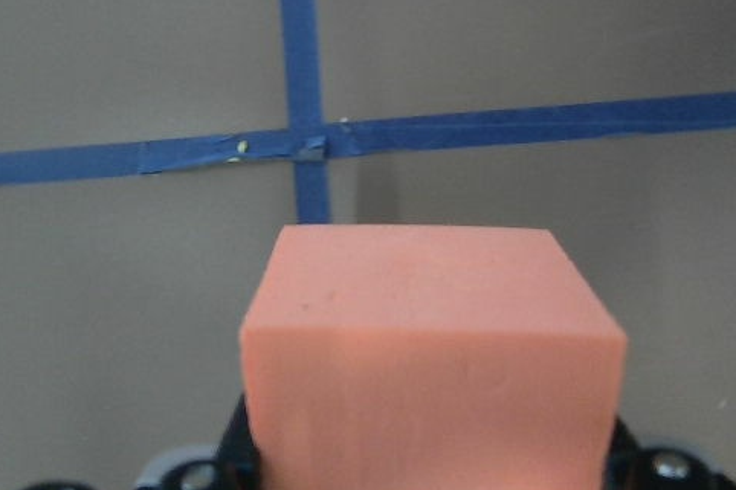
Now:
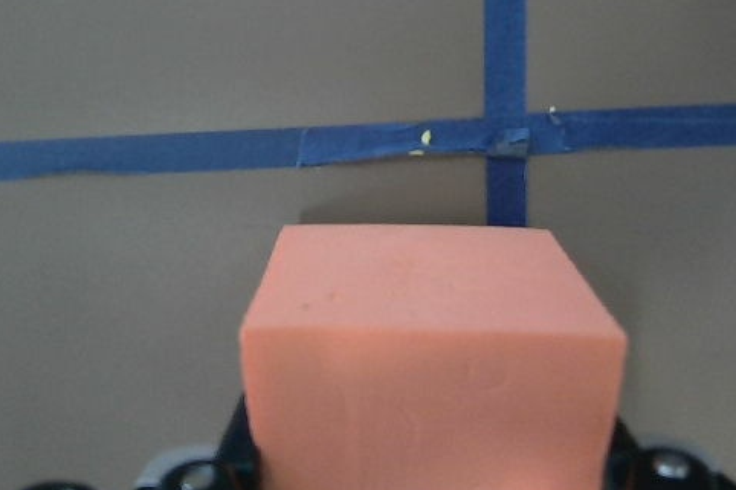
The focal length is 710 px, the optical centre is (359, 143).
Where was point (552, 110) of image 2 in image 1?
[343, 121]
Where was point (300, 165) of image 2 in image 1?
[140, 173]
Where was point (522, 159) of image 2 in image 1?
[321, 163]
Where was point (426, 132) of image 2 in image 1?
[242, 142]
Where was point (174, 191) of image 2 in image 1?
[39, 198]
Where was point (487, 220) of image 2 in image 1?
[296, 214]
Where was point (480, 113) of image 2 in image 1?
[285, 125]
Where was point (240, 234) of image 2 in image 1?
[95, 232]
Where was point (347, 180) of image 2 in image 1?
[180, 185]
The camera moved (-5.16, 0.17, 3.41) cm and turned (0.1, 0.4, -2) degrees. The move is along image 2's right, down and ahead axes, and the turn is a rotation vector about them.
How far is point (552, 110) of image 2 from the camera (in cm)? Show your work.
In image 1: (343, 121)
Lens distortion: small
Without the rotation = (343, 121) rotated by (-0.1, -0.4, 2) degrees = (339, 122)
Disparity in x = 339 − 552 = -213 px
Pixels from centre = 339 − 359 = -20 px
Depth = (focal length × move right − pixels from centre × move ahead) / disparity = (710 × (-5.16) − (-20) × 3.41) / (-213) = (-3663.6 − (-68.2)) / (-213) = -3595.4 / (-213) = 16.9 cm
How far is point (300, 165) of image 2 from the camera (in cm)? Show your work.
In image 1: (140, 173)
Lens distortion: small
Without the rotation = (140, 173) rotated by (-0.1, -0.4, 2) degrees = (134, 167)
Disparity in x = 134 − 300 = -166 px
Pixels from centre = 134 − 359 = -225 px
Depth = (focal length × move right − pixels from centre × move ahead) / disparity = (710 × (-5.16) − (-225) × 3.41) / (-166) = (-3663.6 − (-767.25)) / (-166) = -2896.35 / (-166) = 17.4 cm
